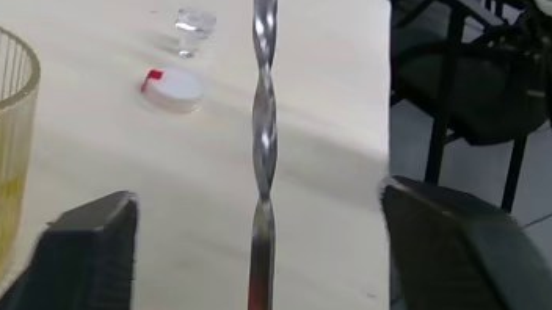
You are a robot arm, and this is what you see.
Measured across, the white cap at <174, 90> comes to 3.9 cm.
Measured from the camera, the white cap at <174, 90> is 40.8 cm away.
